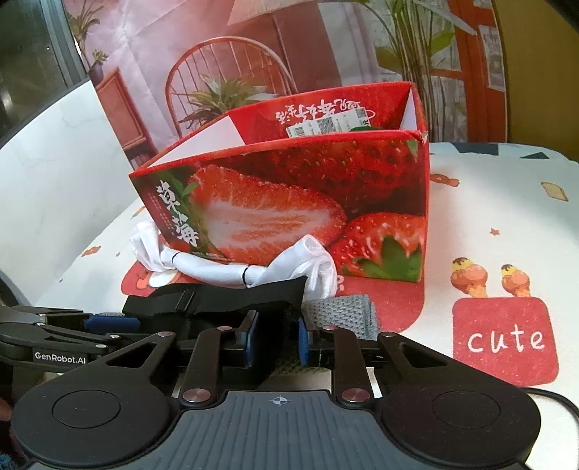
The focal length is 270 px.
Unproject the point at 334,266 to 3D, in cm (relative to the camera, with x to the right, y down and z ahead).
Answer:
(4.7, 1.2, 22.6)

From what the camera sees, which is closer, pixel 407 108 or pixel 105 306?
pixel 407 108

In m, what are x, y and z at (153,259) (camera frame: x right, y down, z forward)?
(-0.168, 0.008, 0.334)

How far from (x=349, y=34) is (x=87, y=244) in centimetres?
130.8

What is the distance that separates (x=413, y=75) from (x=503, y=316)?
0.534m

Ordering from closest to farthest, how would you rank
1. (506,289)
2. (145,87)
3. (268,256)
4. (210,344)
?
(210,344)
(506,289)
(268,256)
(145,87)

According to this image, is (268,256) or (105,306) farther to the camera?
(105,306)

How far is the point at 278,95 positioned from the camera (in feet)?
1.958

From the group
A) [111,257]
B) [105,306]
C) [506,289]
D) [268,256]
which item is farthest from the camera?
[111,257]

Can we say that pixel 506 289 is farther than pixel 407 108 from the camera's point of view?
No

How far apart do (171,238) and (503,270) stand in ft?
1.235

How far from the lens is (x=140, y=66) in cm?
61.8

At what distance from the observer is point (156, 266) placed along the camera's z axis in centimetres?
33.5

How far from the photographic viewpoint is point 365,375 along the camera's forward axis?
2.52 inches

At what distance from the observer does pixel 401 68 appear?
44.1cm

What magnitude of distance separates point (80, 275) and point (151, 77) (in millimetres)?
632

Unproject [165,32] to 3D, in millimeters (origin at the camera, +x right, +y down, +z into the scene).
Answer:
(-319, -622, 522)

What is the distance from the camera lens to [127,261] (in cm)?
39.4

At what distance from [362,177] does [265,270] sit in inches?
4.60

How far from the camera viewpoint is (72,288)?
39.0 centimetres

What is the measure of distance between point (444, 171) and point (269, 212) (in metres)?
0.278

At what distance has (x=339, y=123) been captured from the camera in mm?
355

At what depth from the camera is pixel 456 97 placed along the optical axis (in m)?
0.423
